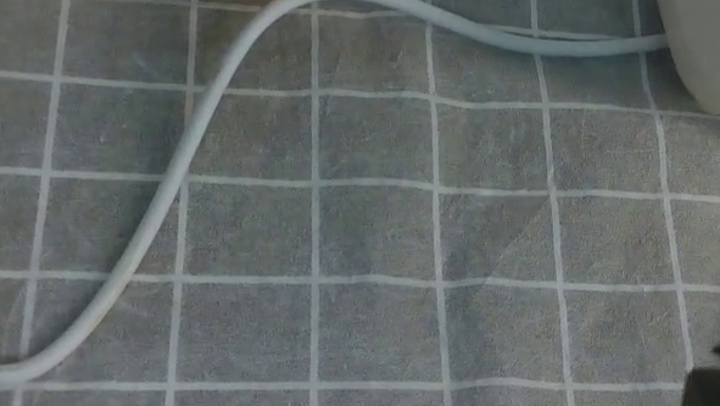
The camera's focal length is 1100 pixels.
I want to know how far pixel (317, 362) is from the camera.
Depth: 389 millimetres.
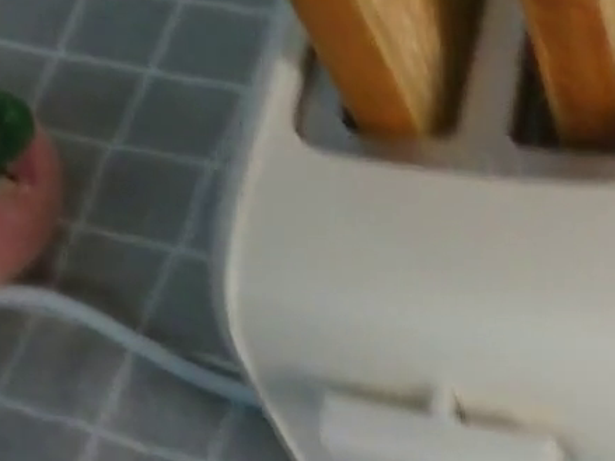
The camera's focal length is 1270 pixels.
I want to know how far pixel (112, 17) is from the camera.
Depth: 588 millimetres.
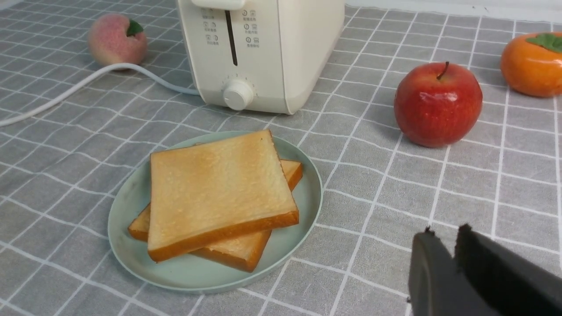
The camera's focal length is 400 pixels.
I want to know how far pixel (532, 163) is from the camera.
Depth: 380 millimetres.
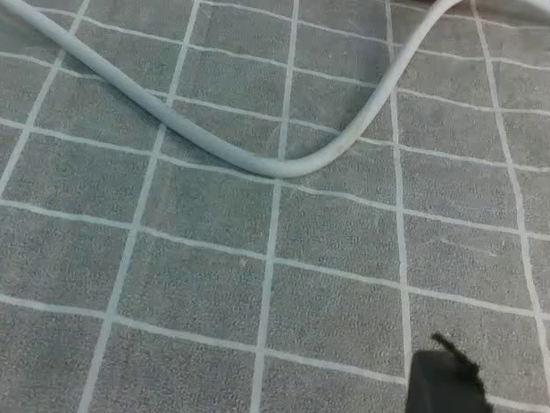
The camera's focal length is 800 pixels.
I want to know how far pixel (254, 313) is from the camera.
Depth: 249 millimetres.
